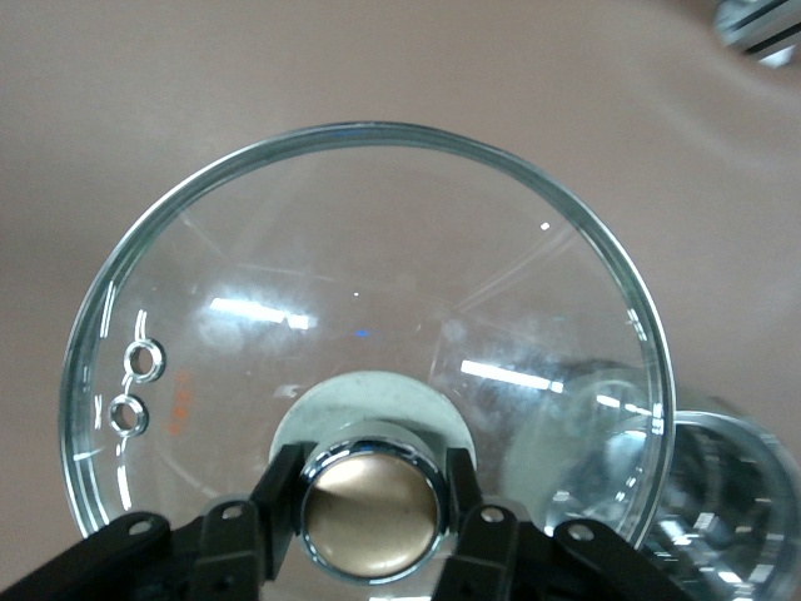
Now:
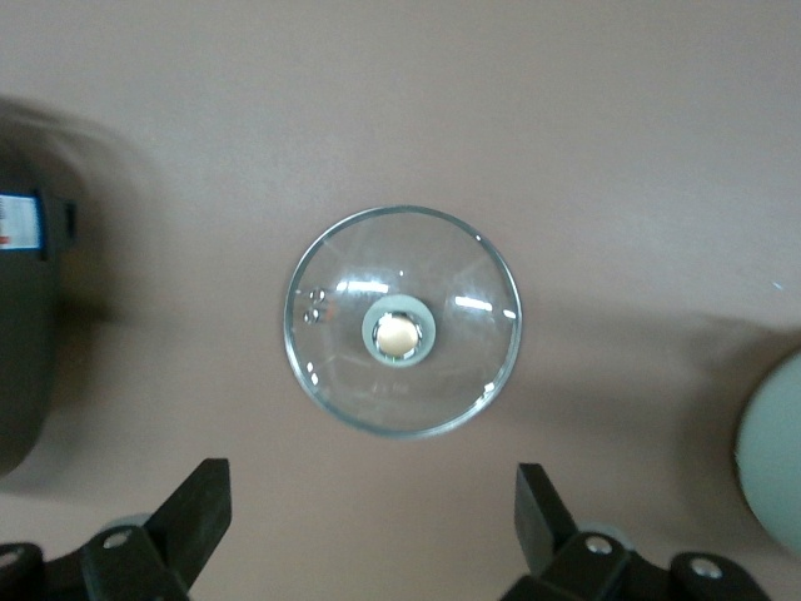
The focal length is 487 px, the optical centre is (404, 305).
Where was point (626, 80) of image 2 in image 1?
[435, 106]
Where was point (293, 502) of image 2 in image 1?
hidden
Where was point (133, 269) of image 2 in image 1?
out of view
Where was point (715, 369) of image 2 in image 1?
hidden
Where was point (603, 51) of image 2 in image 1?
[416, 75]
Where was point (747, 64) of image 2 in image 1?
[547, 109]
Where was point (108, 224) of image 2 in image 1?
out of view
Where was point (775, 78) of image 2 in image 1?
[570, 125]
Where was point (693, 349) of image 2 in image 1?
hidden
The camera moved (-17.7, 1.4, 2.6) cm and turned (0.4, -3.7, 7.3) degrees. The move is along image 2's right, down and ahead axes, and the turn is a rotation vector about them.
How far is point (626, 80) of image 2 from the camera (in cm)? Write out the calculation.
In image 1: (435, 106)
Lens distortion: small
With the camera's turn undone = (435, 106) rotated by (-0.4, 3.7, -7.3) degrees = (441, 105)
Shift in x = 441 - 626 = -185 px
Pixels from centre = 441 - 404 = 37 px
Depth = (focal length * move right - pixels from centre * move ahead) / shift = (487 * (-17.7) - 37 * 2.6) / (-185) = (-8619.9 - 96.2) / (-185) = -8716.1 / (-185) = 47.1 cm
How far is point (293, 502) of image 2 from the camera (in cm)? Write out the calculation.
In image 1: hidden, so can't triangulate
Depth: about 52.7 cm
